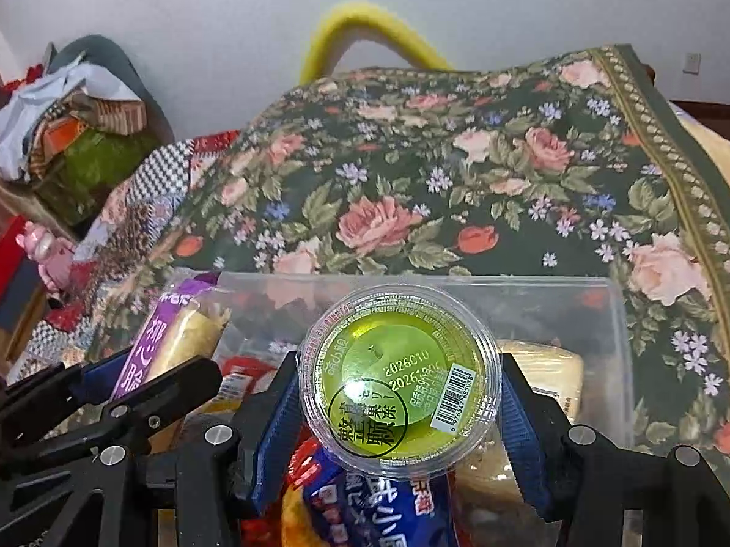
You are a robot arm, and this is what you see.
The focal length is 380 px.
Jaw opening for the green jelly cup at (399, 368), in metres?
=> About 0.057 metres.
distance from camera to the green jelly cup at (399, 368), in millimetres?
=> About 98 millimetres.
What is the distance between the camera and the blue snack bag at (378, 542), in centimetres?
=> About 11.4 centimetres.
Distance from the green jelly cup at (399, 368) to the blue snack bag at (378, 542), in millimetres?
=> About 76 millimetres.
